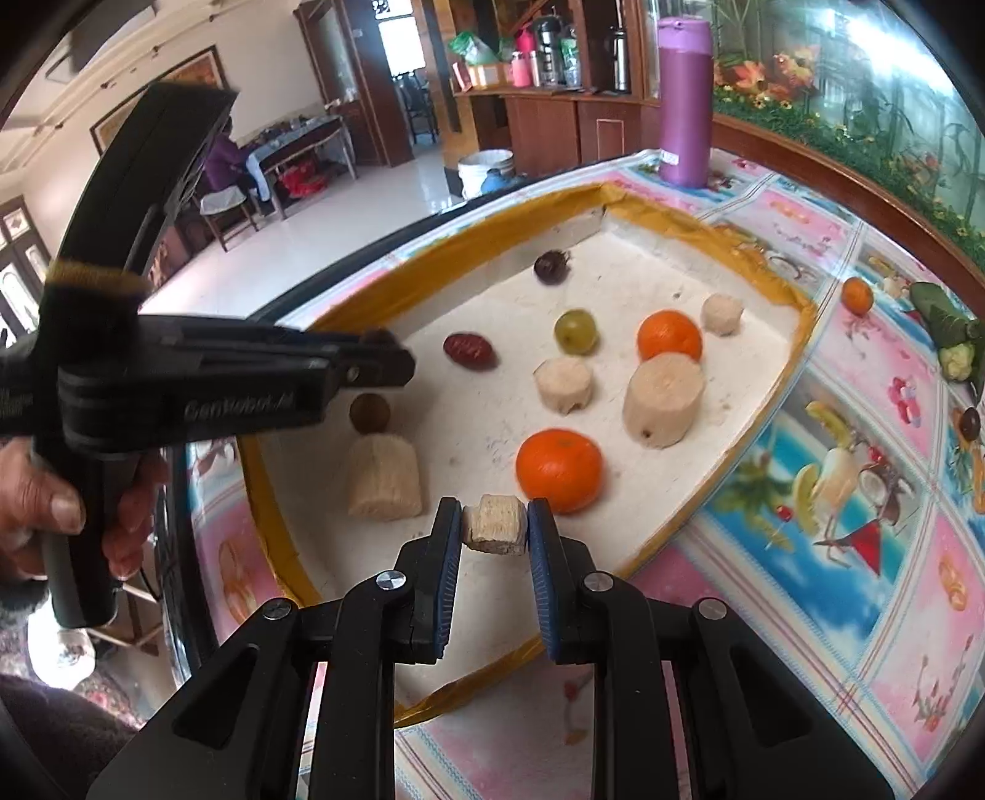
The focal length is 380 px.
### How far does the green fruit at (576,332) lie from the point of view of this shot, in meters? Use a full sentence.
The distance from the camera to the green fruit at (576,332) is 0.191 m.

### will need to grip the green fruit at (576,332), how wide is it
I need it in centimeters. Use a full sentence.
The green fruit at (576,332) is roughly 2.3 cm across.

